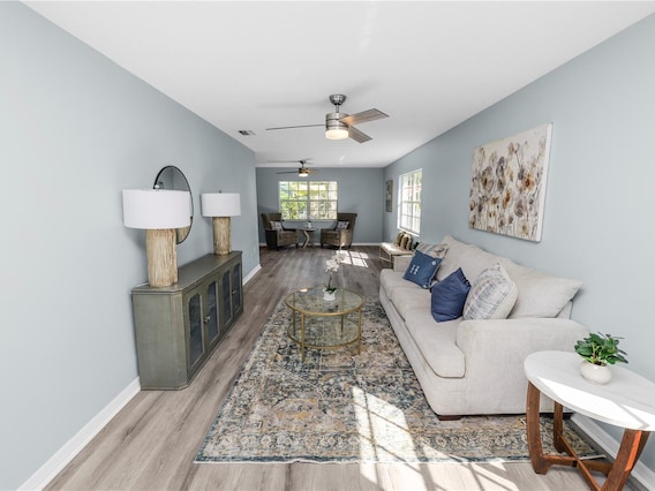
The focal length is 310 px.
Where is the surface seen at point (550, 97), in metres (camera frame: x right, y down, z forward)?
(1.64, -1.08, 2.27)

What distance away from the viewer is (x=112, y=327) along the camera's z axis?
7.04 ft

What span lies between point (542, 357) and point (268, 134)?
158 inches

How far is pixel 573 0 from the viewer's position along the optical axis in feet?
4.74

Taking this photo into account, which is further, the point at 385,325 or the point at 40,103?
the point at 385,325

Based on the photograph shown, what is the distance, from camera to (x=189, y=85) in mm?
2572

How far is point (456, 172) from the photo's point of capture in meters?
3.99

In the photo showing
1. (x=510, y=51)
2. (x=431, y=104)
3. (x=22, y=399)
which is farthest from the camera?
(x=431, y=104)

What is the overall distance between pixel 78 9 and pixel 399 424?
2885 mm

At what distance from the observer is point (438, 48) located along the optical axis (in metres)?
1.91

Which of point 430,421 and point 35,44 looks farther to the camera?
point 430,421

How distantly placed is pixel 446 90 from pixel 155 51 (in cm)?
219

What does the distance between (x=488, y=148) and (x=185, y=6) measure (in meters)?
2.78

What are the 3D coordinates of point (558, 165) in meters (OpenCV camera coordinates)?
(1.65, -0.57, 2.20)

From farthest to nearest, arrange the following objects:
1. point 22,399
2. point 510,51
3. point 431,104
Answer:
point 431,104 > point 510,51 > point 22,399

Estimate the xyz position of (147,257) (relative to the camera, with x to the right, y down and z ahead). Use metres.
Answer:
(-1.37, 0.09, 2.42)

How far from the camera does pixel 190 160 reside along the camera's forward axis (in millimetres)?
3348

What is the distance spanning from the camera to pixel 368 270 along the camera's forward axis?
632 cm

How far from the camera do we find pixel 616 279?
175cm

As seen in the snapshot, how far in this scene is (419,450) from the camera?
70.9 inches

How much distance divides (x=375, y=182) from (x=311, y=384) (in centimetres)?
763

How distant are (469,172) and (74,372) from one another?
3.88 m

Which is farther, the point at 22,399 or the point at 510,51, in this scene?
the point at 510,51
